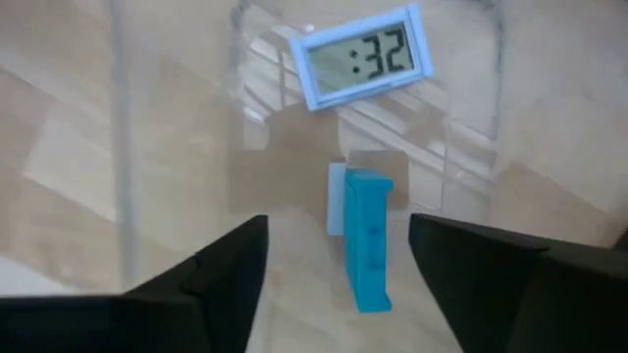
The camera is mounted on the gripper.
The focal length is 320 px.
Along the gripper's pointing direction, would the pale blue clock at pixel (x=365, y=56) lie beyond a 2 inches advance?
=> yes
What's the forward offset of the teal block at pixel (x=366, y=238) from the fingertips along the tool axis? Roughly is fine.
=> roughly 1 inch
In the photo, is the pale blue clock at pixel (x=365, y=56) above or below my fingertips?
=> above
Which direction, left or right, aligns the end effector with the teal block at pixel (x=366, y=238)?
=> right
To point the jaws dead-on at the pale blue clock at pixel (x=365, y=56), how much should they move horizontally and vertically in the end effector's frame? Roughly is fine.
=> right 1 inch; up 2 inches
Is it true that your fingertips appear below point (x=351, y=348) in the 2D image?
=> no
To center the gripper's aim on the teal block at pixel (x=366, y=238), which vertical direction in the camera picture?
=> down
